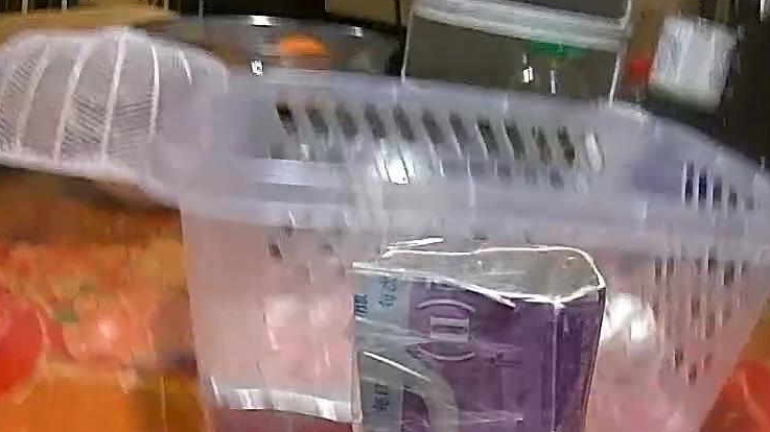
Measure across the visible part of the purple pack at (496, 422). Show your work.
Physical size ≈ 3.7 cm
Edges: (355, 414), (582, 427)
Size in pixels = √((582 - 355)² + (427 - 414)²) = 227 px
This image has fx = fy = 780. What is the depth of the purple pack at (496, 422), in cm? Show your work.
Depth = focal length · physical size / size in pixels = 780 · 3.7 / 227 = 12.7 cm
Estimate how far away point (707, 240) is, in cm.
29.0
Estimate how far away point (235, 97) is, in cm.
39.6
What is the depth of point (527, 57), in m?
0.687
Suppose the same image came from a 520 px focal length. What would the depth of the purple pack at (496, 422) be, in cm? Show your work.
Depth = focal length · physical size / size in pixels = 520 · 3.7 / 227 = 8.5 cm
